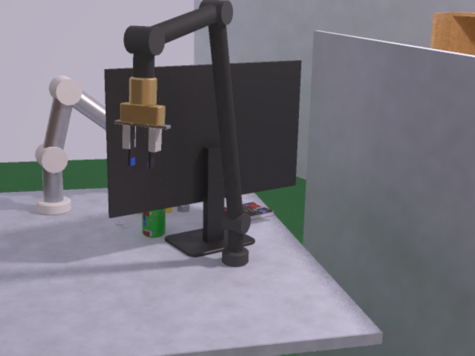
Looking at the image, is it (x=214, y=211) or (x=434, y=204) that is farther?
(x=214, y=211)

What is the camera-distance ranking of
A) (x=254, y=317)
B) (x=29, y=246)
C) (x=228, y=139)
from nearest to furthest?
(x=254, y=317)
(x=228, y=139)
(x=29, y=246)

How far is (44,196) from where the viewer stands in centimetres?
211.1

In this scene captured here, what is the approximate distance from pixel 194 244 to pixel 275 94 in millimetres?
483

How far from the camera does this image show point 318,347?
1.388m

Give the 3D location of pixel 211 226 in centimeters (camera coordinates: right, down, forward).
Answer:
(-7.3, 13.5, 186.1)

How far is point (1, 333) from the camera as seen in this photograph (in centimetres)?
137.4

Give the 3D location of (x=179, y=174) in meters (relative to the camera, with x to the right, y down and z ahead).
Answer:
(-0.156, -0.009, 1.793)

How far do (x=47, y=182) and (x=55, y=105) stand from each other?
240 millimetres

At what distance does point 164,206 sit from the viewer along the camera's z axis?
70.46 inches

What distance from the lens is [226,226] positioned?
1723 millimetres

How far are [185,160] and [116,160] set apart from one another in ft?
0.659

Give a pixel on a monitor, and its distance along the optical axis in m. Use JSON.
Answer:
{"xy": [199, 144], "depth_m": 1.807}

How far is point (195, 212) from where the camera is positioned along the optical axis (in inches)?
84.99

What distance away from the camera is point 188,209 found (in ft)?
7.093

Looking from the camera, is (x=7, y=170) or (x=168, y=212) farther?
(x=7, y=170)

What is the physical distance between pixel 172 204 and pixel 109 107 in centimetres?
32.7

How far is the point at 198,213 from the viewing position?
2145mm
